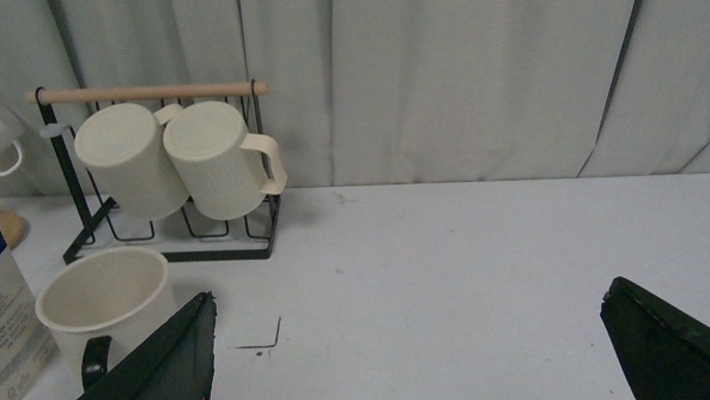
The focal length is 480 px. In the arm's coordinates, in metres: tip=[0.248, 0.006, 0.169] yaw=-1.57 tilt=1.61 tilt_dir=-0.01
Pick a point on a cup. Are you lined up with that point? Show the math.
Cup: at (103, 296)
Going straight down, the gripper lands: below the picture
Gap right in the picture ~ -0.226 m
Gap up in the picture ~ 0.238 m
Picture right, in the arm's axes = (cos(yaw), sin(yaw)) = (cos(-1.57), sin(-1.57)) = (0.001, -1.000)
Picture up, in the arm's axes = (-sin(yaw), cos(yaw)) = (1.000, 0.001)
Move = gap right * picture right + gap up * picture up = -0.226 * (0.001, -1.000) + 0.238 * (1.000, 0.001) = (0.238, 0.226) m
New position = tip + move = (0.248, 0.006) + (0.238, 0.226) = (0.486, 0.232) m
Length of the move = sqrt(0.238**2 + 0.226**2) = 0.328 m
Lined up (within 0.02 m)? 0.328 >= 0.02, so no
